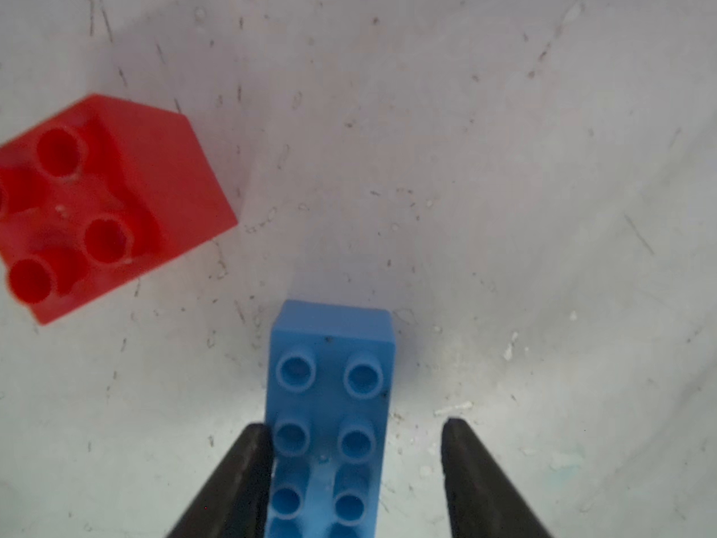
[request] how about the light-blue brick at pixel (331,356), up or down from the tool axis in the gripper cam?
[reply] Up.
[request] how about the red brick at pixel (90,209), up or down from the tool axis in the gripper cam?
[reply] Up.
[request] What's the left-right separation from the fingertips to the light-blue brick at pixel (331,356)?
[reply] Left 0.006 m.
[request] lateral delta fingertips to the red brick at pixel (90,209)
[reply] Left 0.051 m.
